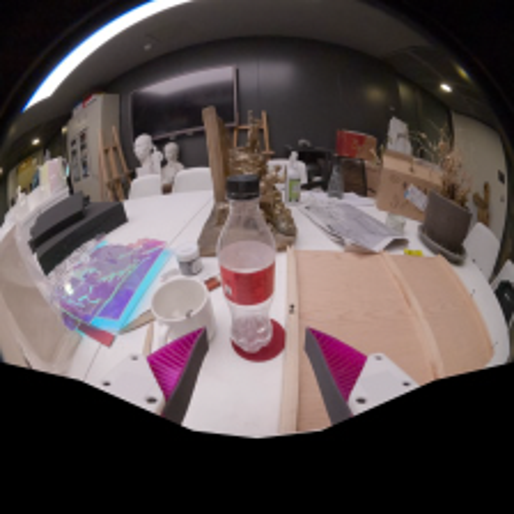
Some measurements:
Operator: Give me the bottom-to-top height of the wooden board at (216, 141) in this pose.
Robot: It stands 358 mm high.
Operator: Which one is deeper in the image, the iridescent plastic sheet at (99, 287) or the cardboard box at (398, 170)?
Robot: The cardboard box is further away.
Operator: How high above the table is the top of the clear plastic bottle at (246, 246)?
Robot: Its top is 241 mm up.
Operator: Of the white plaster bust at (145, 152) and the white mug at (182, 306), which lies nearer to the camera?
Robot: The white mug is nearer.
